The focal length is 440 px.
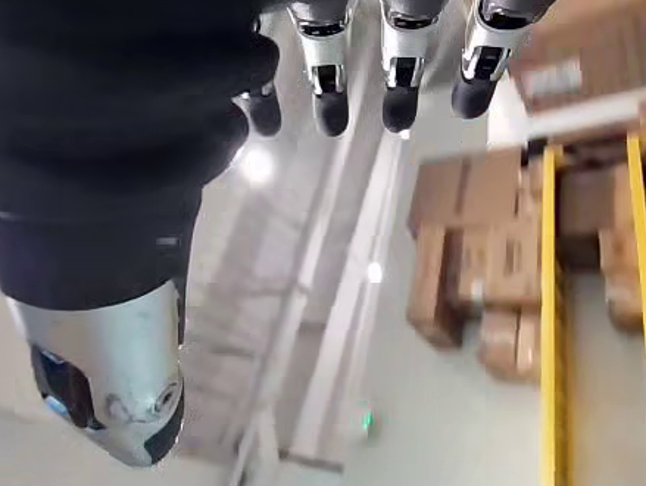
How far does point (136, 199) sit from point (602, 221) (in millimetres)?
1742

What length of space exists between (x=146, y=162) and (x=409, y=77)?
0.16 meters

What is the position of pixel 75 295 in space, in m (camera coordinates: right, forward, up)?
(-0.047, 0.086, -0.010)

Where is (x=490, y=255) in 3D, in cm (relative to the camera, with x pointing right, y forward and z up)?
(66.9, 177.3, -4.6)

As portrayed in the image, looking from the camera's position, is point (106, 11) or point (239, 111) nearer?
point (106, 11)

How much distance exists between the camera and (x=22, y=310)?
0.09m

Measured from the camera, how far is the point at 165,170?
0.06m

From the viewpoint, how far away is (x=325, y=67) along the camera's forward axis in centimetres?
16.0

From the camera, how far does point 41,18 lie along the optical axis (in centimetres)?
4.4

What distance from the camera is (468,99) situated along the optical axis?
0.622 ft

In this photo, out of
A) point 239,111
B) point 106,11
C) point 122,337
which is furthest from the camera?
point 122,337

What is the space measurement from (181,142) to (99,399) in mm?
103

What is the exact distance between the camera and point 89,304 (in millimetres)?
90

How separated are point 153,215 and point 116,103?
0.02 meters

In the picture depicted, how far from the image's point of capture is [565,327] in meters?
1.71

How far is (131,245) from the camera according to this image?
0.07 metres

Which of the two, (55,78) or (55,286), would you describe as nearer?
(55,78)

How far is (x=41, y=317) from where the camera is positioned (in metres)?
0.09

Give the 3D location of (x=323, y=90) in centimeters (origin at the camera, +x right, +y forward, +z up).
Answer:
(0.0, 19.2, 6.7)

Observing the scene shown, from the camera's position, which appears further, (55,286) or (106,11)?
(55,286)

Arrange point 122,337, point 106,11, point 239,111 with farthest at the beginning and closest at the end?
1. point 122,337
2. point 239,111
3. point 106,11

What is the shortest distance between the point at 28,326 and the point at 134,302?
2.2 centimetres

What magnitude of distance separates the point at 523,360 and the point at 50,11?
1829 mm
